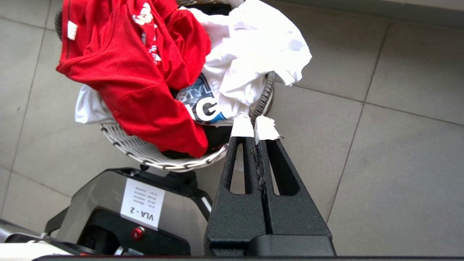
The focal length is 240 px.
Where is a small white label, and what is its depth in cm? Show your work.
Position in the image: (144, 197)
Edge pixels: (138, 223), (146, 184)
Size in pixels = √((146 - 138)² + (223 - 184)²) = 40 px
True size ≈ 9.4 cm
Distance from the camera = focal length · true size / size in pixels = 240 · 9.4 / 40 = 56.4 cm
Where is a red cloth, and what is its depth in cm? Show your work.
Position in the image: (108, 61)
Edge pixels: (66, 75), (196, 78)
Size in pixels = √((196 - 66)² + (78 - 75)²) = 130 px
True size ≈ 21.7 cm
Distance from the camera = focal length · true size / size in pixels = 240 · 21.7 / 130 = 40.1 cm
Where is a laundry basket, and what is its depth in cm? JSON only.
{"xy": [136, 148], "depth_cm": 47.1}
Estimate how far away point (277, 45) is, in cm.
35.1
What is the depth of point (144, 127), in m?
0.39
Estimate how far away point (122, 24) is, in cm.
40.1
